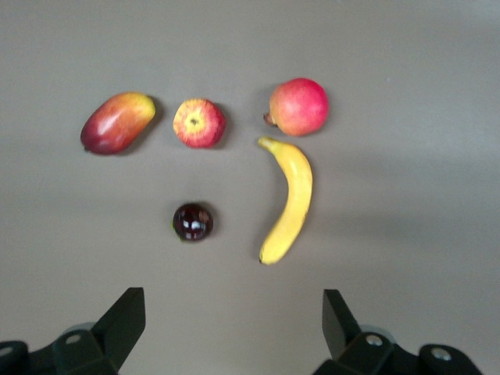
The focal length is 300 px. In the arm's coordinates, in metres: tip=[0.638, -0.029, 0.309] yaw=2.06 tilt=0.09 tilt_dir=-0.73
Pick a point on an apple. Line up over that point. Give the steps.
Apple: at (198, 120)
Going straight down, the gripper lands at: (263, 206)
Gap right in the image ≈ -0.081 m
Gap up in the image ≈ 0.127 m
Image right, in the arm's axes = (cos(yaw), sin(yaw)) = (cos(2.06), sin(2.06)) = (-0.470, 0.883)
Image up, in the arm's axes = (-sin(yaw), cos(yaw)) = (-0.883, -0.470)
Move = gap right × image right + gap up × image up = -0.081 × (-0.470, 0.883) + 0.127 × (-0.883, -0.470) = (-0.074, -0.131) m
Goal = tip + move = (0.638, -0.029) + (-0.074, -0.131) = (0.564, -0.160) m
Distance to move = √((-0.074)² + (-0.131)²) = 0.150 m
Lined up before moving (within 0.02 m)? 0.150 ≥ 0.02, so no
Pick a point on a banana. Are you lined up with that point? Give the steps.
Banana: at (294, 163)
Going straight down, the gripper lands at: (263, 206)
Gap right in the image ≈ 0.045 m
Gap up in the image ≈ 0.067 m
Image right, in the arm's axes = (cos(yaw), sin(yaw)) = (cos(2.06), sin(2.06)) = (-0.470, 0.883)
Image up, in the arm's axes = (-sin(yaw), cos(yaw)) = (-0.883, -0.470)
Move = gap right × image right + gap up × image up = 0.045 × (-0.470, 0.883) + 0.067 × (-0.883, -0.470) = (-0.080, 0.008) m
Goal = tip + move = (0.638, -0.029) + (-0.080, 0.008) = (0.558, -0.021) m
Distance to move = √((-0.080)² + 0.008²) = 0.080 m
Lined up (within 0.02 m)? 0.080 ≥ 0.02, so no
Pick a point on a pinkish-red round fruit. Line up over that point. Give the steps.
Pinkish-red round fruit: at (299, 107)
Going straight down, the gripper lands at: (263, 206)
Gap right in the image ≈ 0.050 m
Gap up in the image ≈ 0.139 m
Image right, in the arm's axes = (cos(yaw), sin(yaw)) = (cos(2.06), sin(2.06)) = (-0.470, 0.883)
Image up, in the arm's axes = (-sin(yaw), cos(yaw)) = (-0.883, -0.470)
Move = gap right × image right + gap up × image up = 0.050 × (-0.470, 0.883) + 0.139 × (-0.883, -0.470) = (-0.146, -0.021) m
Goal = tip + move = (0.638, -0.029) + (-0.146, -0.021) = (0.492, -0.050) m
Distance to move = √((-0.146)² + (-0.021)²) = 0.148 m
Lined up before moving (within 0.02 m)? 0.148 ≥ 0.02, so no
